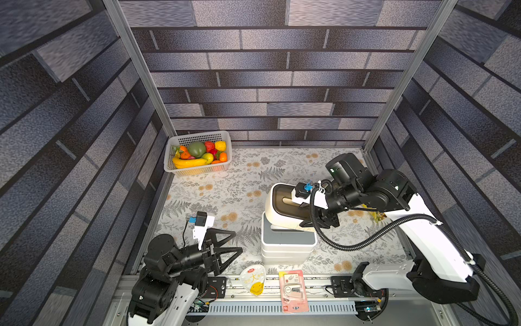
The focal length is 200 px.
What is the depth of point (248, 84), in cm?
96.6
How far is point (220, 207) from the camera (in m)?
0.979
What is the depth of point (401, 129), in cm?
96.5
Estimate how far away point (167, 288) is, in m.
0.456
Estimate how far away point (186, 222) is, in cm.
52.1
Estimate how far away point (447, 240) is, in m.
0.387
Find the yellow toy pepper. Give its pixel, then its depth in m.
(220, 145), 1.168 m
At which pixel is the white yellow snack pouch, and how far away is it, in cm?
(253, 277), 69.8 cm
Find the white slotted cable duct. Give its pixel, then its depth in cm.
(258, 308), 72.1 cm
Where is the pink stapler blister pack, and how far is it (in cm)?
(292, 284), 75.1 cm
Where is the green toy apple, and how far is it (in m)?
(209, 156), 1.073 m
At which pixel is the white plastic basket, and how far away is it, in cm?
(196, 153), 109.1 cm
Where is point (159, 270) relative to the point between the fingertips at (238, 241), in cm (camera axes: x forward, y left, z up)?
-12.8, 16.2, -1.7
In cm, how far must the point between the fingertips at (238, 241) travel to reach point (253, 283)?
22.1
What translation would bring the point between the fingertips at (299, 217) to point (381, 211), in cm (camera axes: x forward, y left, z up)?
-16.6, -14.2, 5.6
